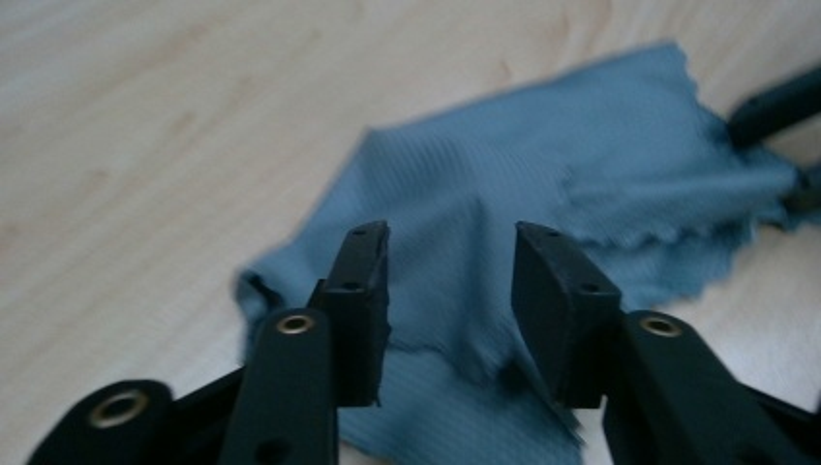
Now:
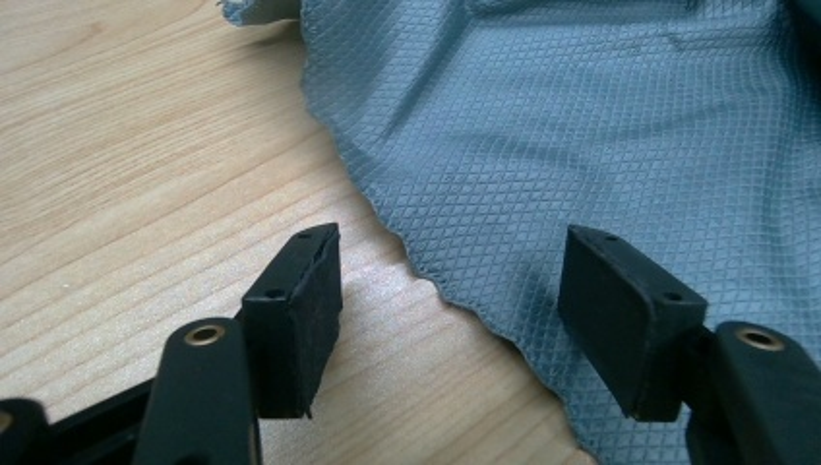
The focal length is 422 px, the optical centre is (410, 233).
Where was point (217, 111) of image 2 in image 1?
[136, 289]
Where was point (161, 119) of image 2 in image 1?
[89, 308]
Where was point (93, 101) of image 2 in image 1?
[25, 306]
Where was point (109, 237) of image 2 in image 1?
hidden
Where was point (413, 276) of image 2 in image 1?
hidden
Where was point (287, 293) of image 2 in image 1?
on the gripper
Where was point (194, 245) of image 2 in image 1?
hidden
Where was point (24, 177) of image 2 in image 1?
out of view
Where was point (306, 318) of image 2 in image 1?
on the gripper
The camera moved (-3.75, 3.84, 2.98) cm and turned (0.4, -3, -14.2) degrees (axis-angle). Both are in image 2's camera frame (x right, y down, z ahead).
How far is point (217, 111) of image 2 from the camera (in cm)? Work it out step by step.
Match in image 1: (136, 289)
Lens distortion: small
Corrected for the turn = (136, 289) rotated by (-0.4, 3, 14.2) degrees = (161, 226)
Parallax in y = 226 - 111 = 115 px
Pixels from centre = 226 - 233 = -7 px
Depth = (focal length * move down - pixels from centre * move ahead) / parallax = (422 * 3.84 - (-7) * 2.98) / 115 = (1620.48 - (-20.86)) / 115 = 1641.34 / 115 = 14.3 cm
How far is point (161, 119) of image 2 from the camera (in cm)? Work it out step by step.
Match in image 1: (89, 308)
Lens distortion: small
Corrected for the turn = (89, 308) rotated by (-0.4, 3, 14.2) degrees = (114, 233)
Parallax in y = 233 - 119 = 114 px
Pixels from centre = 233 - 233 = 0 px
Depth = (focal length * move down - pixels from centre * move ahead) / parallax = (422 * 3.84 - 0 * 2.98) / 114 = (1620.48 - 0) / 114 = 1620.48 / 114 = 14.2 cm
